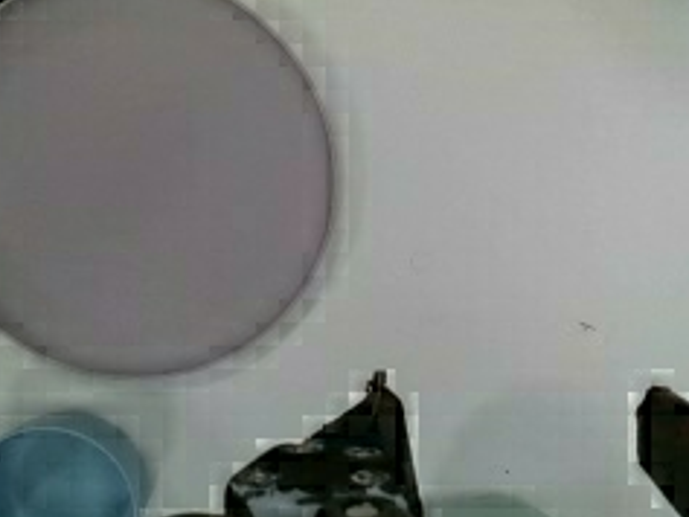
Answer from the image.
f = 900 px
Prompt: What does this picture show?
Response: A large round greyish disc and a smaller blue round object rest on a pale surface, with dark gripper fingers reaching in from the bottom edge.

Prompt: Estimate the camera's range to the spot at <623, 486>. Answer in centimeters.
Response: 49.7 centimetres

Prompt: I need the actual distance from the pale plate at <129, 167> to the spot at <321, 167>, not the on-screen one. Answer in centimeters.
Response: 10.6 centimetres

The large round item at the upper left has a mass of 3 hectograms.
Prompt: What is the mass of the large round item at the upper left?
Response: 3 hectograms

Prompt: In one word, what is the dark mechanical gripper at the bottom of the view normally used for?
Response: Grasping

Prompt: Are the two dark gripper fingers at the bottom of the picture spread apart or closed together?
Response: Spread apart

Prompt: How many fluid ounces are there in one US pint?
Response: There are 16 US fluid ounces in one US pint.

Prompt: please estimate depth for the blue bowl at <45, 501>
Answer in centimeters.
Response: 49.7 centimetres

